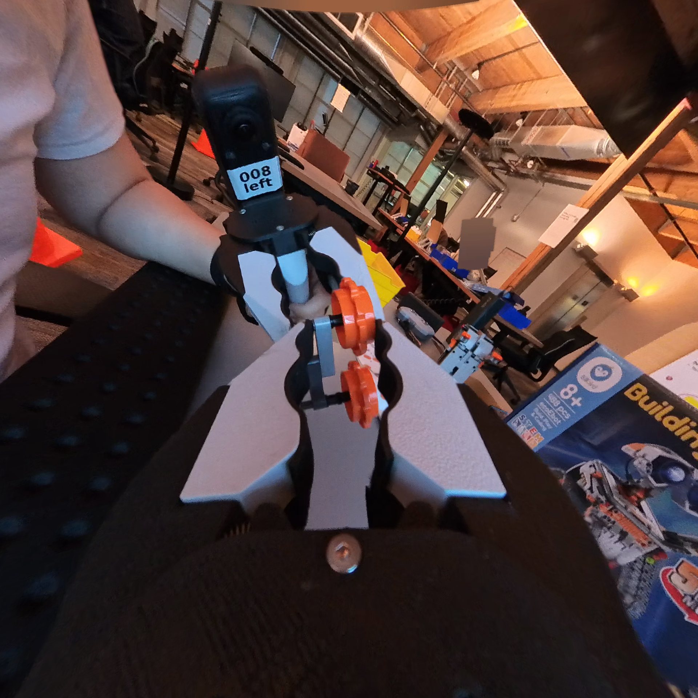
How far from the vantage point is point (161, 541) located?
0.06m

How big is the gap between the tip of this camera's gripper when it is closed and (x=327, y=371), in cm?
2.9

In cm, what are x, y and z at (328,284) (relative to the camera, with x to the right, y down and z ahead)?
(-1.7, -5.1, 23.1)

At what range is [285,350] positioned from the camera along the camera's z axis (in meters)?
0.11

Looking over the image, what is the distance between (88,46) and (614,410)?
0.61 meters

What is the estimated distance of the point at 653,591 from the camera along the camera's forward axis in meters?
0.26

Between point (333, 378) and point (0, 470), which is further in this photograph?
point (333, 378)

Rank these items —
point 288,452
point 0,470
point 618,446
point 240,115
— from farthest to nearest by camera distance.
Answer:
point 618,446
point 240,115
point 0,470
point 288,452

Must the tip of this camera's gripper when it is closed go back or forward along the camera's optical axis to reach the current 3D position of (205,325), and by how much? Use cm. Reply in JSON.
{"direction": "forward", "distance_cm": 14.6}

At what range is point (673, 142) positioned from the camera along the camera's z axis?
3470mm

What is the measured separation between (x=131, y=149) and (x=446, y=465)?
1.425 feet

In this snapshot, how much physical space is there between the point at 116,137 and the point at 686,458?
0.62 m

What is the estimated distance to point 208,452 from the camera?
0.07 m

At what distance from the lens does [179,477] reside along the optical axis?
0.07 meters

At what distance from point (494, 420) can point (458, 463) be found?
0.064ft

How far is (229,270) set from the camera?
19.9 centimetres

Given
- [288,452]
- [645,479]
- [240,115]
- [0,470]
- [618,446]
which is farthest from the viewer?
[618,446]

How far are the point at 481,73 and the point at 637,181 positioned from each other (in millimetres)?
3047

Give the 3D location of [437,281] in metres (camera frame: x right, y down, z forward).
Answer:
(0.921, -0.699, 3.034)

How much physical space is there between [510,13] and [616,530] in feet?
16.99

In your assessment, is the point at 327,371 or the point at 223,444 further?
the point at 327,371

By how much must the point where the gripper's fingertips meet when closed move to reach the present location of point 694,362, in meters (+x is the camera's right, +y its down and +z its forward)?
(0.467, 0.032, 0.241)

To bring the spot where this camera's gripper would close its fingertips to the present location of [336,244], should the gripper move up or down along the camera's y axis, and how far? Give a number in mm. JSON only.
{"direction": "up", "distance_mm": 62}

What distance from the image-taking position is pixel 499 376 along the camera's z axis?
10.464ft

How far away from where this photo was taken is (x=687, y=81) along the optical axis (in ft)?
7.82

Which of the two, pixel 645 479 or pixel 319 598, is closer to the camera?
pixel 319 598

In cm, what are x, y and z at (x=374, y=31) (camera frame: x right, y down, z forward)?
(41.9, -526.2, 485.3)
